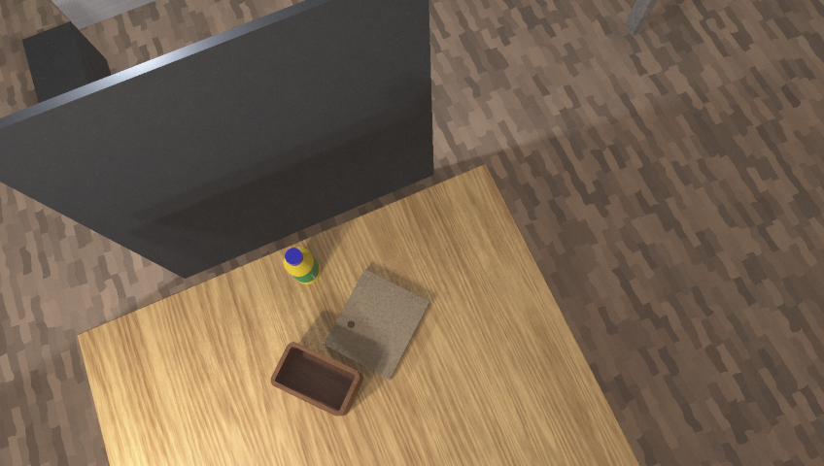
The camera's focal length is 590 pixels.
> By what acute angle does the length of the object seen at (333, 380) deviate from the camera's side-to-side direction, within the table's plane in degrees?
approximately 24 deg
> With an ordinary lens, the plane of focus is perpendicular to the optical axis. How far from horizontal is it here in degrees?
approximately 17 deg
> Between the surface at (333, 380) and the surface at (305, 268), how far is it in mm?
approximately 209 millimetres
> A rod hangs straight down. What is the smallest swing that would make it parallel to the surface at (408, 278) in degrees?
approximately 90 deg
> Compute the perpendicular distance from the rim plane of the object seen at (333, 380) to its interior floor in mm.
approximately 48 millimetres
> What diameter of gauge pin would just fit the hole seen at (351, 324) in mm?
approximately 14 millimetres
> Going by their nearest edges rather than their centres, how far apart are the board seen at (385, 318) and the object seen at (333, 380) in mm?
approximately 12 millimetres
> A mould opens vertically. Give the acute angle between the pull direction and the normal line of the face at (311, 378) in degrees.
approximately 0 deg
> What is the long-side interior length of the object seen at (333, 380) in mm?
approximately 126 millimetres
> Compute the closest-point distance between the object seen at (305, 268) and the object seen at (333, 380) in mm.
approximately 115 millimetres
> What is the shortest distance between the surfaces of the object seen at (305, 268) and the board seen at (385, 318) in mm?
approximately 74 millimetres
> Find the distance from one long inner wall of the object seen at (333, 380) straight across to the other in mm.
approximately 67 millimetres
